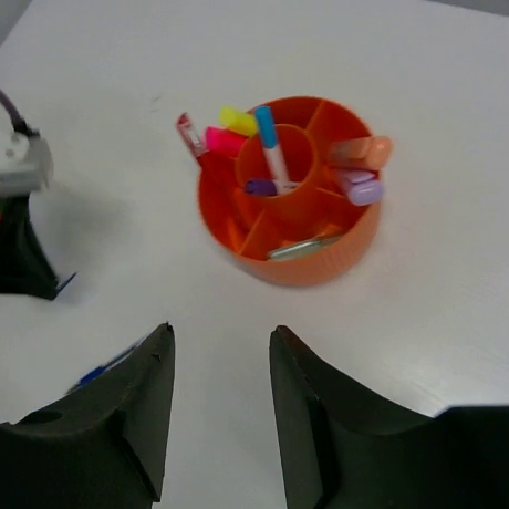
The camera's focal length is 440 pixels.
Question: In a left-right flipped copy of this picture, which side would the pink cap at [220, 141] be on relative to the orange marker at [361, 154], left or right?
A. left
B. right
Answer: B.

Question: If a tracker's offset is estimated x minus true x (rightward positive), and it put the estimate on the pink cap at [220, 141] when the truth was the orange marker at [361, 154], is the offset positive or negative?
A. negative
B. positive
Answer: A.

